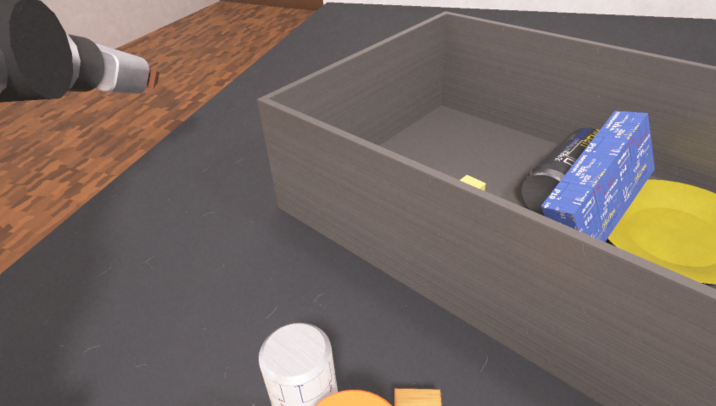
Question: Say whether the plate located at (x=672, y=228) is located less than 10 in from the camera that shot this. Return a boolean.
Answer: false

Question: what is distance of the spot at pixel (x=506, y=120) to the camera
Use inches. Just the number.
Answer: 32.8

Question: Give the 3D distance separating the box located at (x=605, y=177) and the plate located at (x=672, y=228). Use inches. Just the number.
Answer: 6.0

Question: what is distance of the box located at (x=605, y=177) to the camera
Use inches. Just the number.
Answer: 21.3

